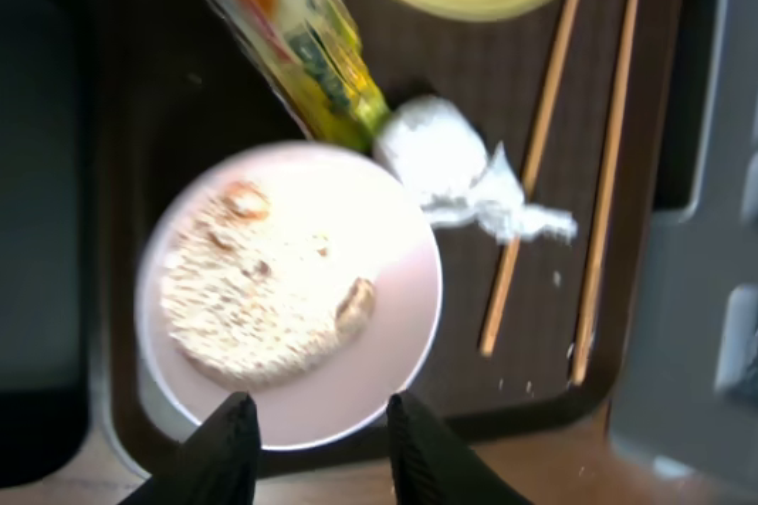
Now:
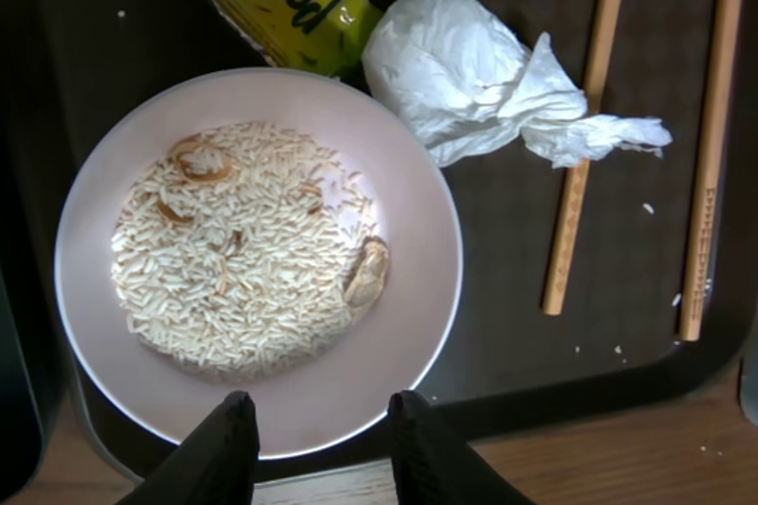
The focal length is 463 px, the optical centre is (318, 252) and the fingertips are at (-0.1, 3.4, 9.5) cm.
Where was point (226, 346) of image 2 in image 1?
[243, 357]
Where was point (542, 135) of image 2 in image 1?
[494, 213]
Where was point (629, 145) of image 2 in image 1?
[550, 228]
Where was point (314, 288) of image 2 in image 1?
[314, 315]
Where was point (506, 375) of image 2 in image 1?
[449, 401]
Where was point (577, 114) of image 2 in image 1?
[518, 202]
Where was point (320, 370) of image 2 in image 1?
[310, 384]
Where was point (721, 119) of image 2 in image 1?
[604, 222]
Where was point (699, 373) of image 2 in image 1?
[582, 407]
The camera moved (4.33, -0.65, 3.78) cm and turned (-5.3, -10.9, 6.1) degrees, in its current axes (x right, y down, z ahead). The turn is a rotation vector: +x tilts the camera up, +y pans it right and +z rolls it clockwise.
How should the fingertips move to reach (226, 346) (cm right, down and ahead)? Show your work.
Match in image 1: (243, 357)
Lens distortion: small
Without the rotation = (243, 357) rotated by (5.3, 10.9, -6.1) degrees = (341, 314)
Parallax in x = 341 - 226 = 115 px
Pixels from centre = 341 - 318 = 23 px
Depth = (focal length × move right - pixels from centre × move ahead) / parallax = (463 × 4.33 - 23 × 3.78) / 115 = (2004.79 - 86.94) / 115 = 1917.85 / 115 = 16.7 cm
Right of the camera = (x - centre x) × depth / focal length = (226 - 318) × 16.7 / 463 = -3.3 cm
Down from the camera = (y - centre y) × depth / focal length = (346 - 252) × 16.7 / 463 = 3.4 cm
Offset = (right, down, depth) - fingertips = (-3.3, 3.4, 16.7) - (-0.1, 3.4, 9.5) = (-3.2, 0.0, 7.2) cm
Between the fingers? no
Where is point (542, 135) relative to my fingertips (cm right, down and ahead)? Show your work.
Match in image 1: (494, 213)
Lens distortion: small
Without the rotation = (494, 213) rotated by (5.3, 10.9, -6.1) degrees = (599, 138)
Parallax in x = 599 - 542 = 57 px
Pixels from centre = 599 - 318 = 281 px
Depth = (focal length × move right - pixels from centre × move ahead) / parallax = (463 × 4.33 - 281 × 3.78) / 57 = (2004.79 - 1062.18) / 57 = 942.61 / 57 = 16.5 cm
Right of the camera = (x - centre x) × depth / focal length = (542 - 318) × 16.5 / 463 = 8.0 cm
Down from the camera = (y - centre y) × depth / focal length = (135 - 252) × 16.5 / 463 = -4.2 cm
Offset = (right, down, depth) - fingertips = (8.0, -4.2, 16.5) - (-0.1, 3.4, 9.5) = (8.1, -7.6, 7.0) cm
Between the fingers? no
